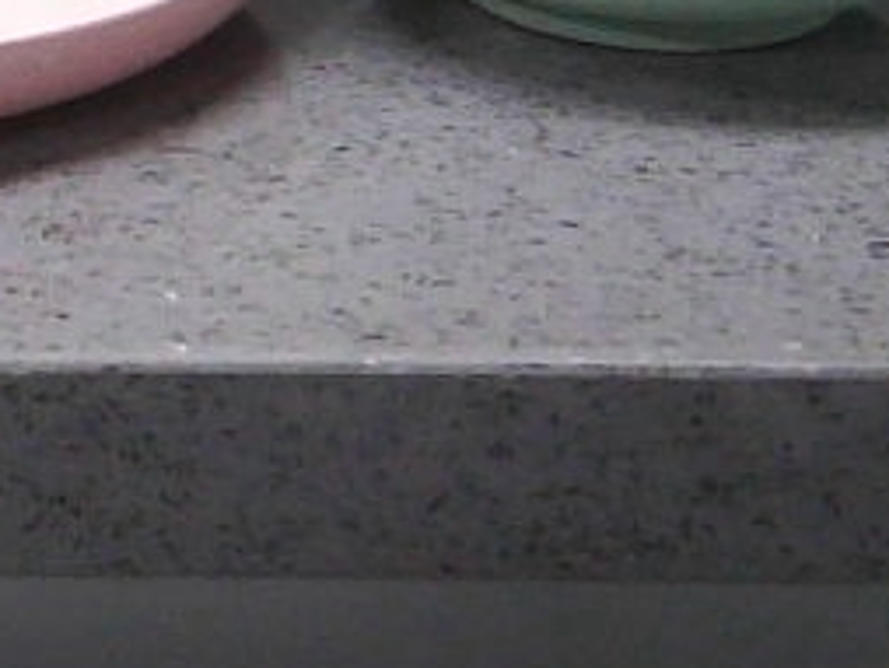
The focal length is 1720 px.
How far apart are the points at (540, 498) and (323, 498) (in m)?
0.03
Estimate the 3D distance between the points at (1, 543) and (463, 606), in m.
0.08
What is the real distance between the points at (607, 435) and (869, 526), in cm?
4.4
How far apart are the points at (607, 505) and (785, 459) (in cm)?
2.7
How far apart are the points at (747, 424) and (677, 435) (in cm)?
1.0
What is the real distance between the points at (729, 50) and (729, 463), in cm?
11.7
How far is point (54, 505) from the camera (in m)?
0.26
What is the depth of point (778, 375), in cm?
25.2
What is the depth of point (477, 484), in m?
0.26
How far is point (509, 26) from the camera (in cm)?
36.5
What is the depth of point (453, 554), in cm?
26.3
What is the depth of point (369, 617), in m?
0.29
